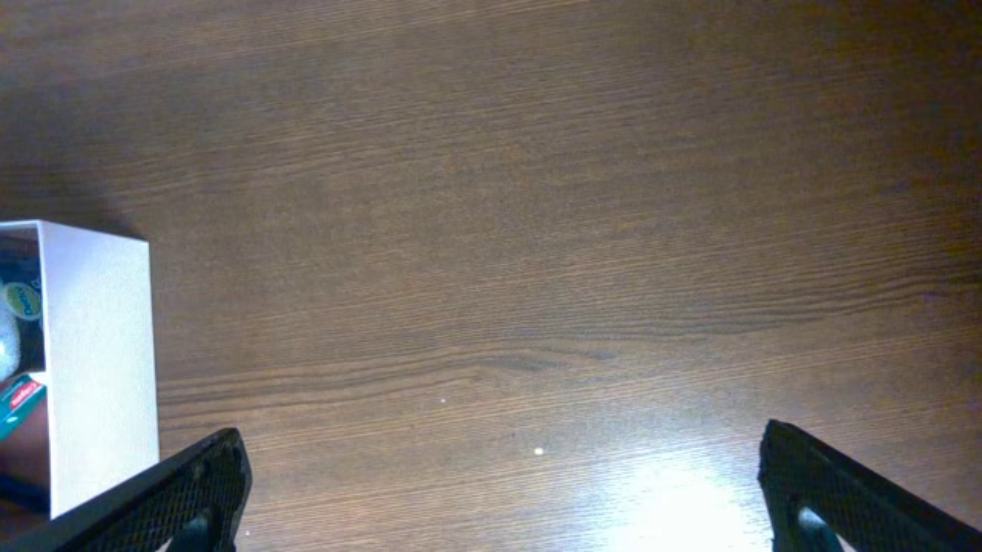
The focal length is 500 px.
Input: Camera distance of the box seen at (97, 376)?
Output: 304 millimetres
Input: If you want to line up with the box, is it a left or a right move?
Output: left
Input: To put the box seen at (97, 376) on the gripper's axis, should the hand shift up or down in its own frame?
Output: down
